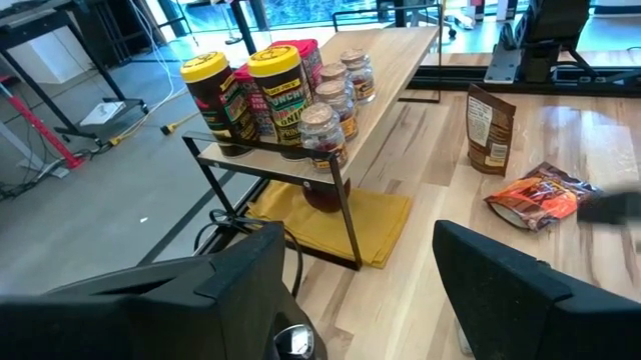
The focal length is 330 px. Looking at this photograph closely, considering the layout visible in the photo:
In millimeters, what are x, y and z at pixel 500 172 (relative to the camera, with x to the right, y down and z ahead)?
(252, -16, 460)

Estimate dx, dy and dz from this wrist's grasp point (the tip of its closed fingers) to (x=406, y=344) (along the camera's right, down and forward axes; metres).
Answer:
(0.075, 0.146, 0.220)

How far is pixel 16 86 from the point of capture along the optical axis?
10.570 feet

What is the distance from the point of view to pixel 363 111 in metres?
0.394

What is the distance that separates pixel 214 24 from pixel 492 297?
4305 mm

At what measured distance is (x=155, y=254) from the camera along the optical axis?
160.6 cm

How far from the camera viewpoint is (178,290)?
0.202 ft

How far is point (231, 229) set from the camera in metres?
0.488

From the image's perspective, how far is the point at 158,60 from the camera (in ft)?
12.798

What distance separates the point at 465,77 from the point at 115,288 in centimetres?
68.3

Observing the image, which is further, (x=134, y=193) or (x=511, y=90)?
(x=134, y=193)

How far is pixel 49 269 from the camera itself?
5.533ft

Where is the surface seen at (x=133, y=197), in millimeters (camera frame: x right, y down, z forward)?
(-1187, 88, 2011)

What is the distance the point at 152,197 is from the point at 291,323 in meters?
2.004

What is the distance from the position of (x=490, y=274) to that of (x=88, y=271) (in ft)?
6.624

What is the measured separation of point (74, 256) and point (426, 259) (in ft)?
6.569

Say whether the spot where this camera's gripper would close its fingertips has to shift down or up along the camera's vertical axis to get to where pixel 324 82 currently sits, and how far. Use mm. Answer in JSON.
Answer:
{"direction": "up", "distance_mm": 131}

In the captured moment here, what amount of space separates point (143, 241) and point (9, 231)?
109.0 cm

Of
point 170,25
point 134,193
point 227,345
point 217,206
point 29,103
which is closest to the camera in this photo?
point 227,345

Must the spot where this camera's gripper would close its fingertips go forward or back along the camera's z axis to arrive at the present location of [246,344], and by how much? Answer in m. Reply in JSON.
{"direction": "back", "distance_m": 0.036}

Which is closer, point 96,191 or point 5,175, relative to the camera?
point 96,191

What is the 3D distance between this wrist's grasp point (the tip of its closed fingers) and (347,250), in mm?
317

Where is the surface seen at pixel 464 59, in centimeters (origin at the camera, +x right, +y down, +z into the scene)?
(31.6, -27.9, 72.4)

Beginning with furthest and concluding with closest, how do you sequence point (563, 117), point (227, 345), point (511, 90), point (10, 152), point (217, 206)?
point (10, 152) > point (217, 206) > point (511, 90) > point (563, 117) > point (227, 345)

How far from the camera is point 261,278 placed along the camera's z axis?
0.081m

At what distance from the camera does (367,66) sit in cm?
38.3

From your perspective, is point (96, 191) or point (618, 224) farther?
point (96, 191)
